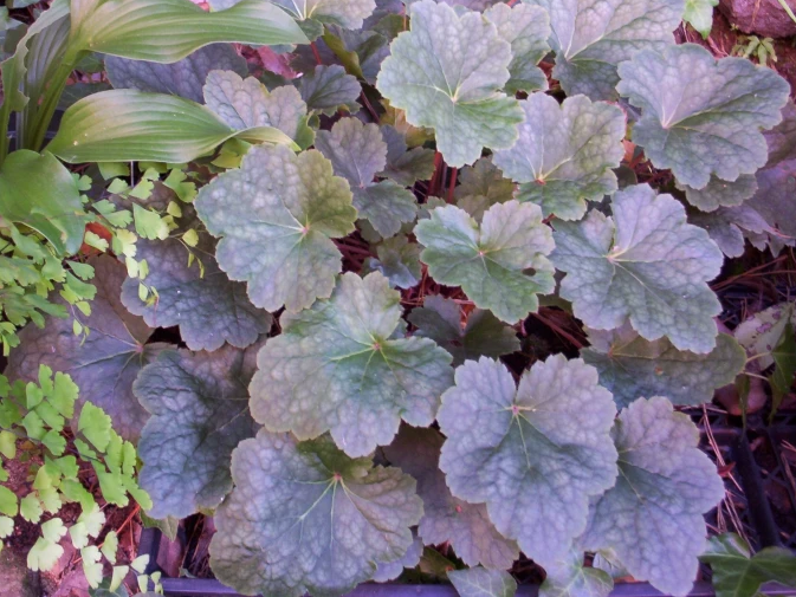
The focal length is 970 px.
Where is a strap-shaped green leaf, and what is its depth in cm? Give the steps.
Pixel: (144, 130)
Opposite edges: (59, 128), (291, 142)
Size in pixels = √((291 − 59)² + (142 − 128)²) = 232 px
Real size ≈ 12.0 cm
Depth = focal length × real size / size in pixels = 970 × 12.0 / 232 = 50.2 cm
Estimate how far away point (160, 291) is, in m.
0.49
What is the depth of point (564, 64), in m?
0.55
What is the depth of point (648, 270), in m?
0.49
